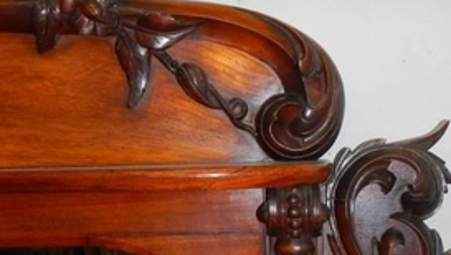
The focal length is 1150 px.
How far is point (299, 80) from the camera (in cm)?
112.7
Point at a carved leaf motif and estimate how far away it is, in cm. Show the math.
Position in the image: (132, 65)
Endpoints: (126, 30), (137, 103)
Apparent size = √((137 − 126)² + (103 − 30)²) = 74 px
Real size ≈ 7.3 cm
Depth = focal length × real size ÷ apparent size = 1150 × 7.3 ÷ 74 = 113.4 cm
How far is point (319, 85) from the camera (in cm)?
112.2
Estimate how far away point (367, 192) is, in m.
1.18
